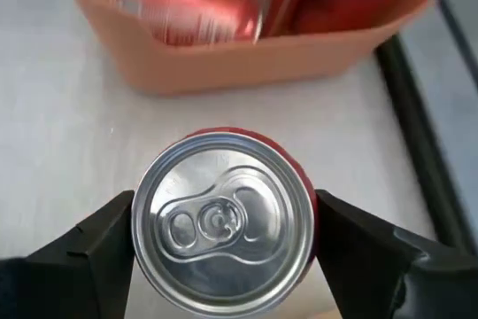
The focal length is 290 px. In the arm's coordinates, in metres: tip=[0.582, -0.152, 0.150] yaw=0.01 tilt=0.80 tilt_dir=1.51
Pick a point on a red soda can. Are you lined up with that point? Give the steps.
Red soda can: pixel (222, 225)
Where the gripper would land, going straight down: (228, 207)
Error right in the image ≈ -0.004 m
Error up in the image ≈ -0.011 m
Image right, in the arm's axes = (cos(yaw), sin(yaw)) = (cos(0.01), sin(0.01)) = (1.000, 0.010)
Image up, in the arm's axes = (-sin(yaw), cos(yaw)) = (-0.010, 1.000)
Move = error right × image right + error up × image up = -0.004 × (1.000, 0.010) + (-0.011) × (-0.010, 1.000) = (-0.004, -0.011) m
New position = tip + move = (0.582, -0.152) + (-0.004, -0.011) = (0.578, -0.163) m
Length of the move = √((-0.004)² + (-0.011)²) = 0.012 m
Lined up (within 0.02 m)? 0.012 < 0.02, so yes
